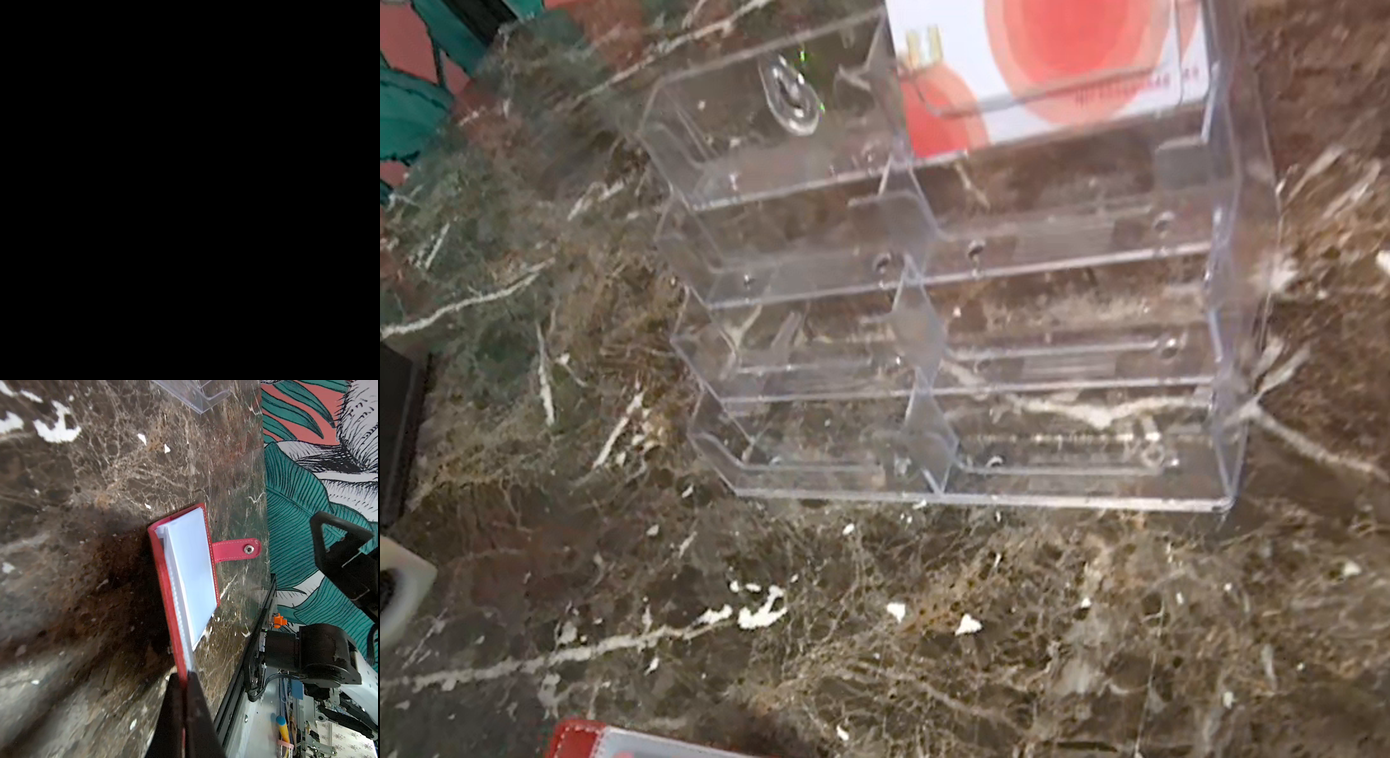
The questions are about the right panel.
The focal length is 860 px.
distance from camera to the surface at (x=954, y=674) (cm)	24.9
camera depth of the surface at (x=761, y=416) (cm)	36.8
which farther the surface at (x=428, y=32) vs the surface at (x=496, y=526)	surface at (x=428, y=32)
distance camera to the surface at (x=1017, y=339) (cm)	31.5
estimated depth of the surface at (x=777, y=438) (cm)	35.3
